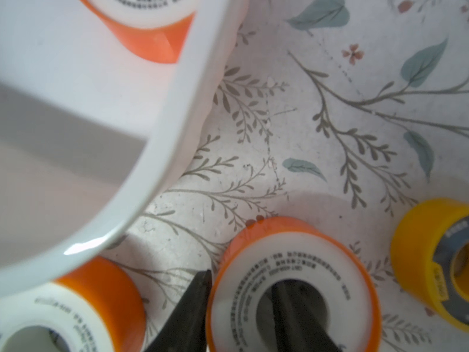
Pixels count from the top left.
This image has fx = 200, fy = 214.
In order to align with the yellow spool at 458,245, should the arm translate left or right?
Right.
